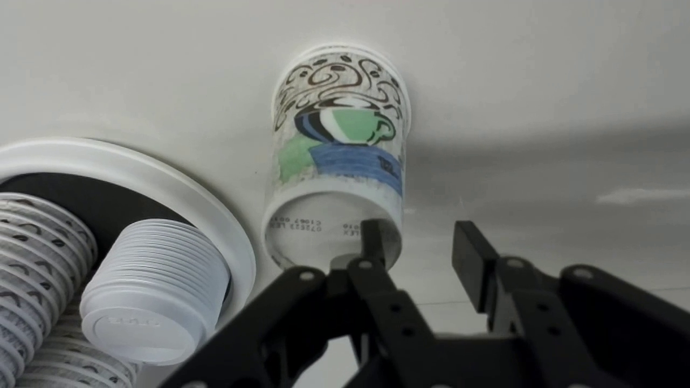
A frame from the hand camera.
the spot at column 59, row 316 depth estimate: 28 cm
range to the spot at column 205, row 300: 29 cm
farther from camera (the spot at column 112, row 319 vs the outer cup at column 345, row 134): The spot at column 112, row 319
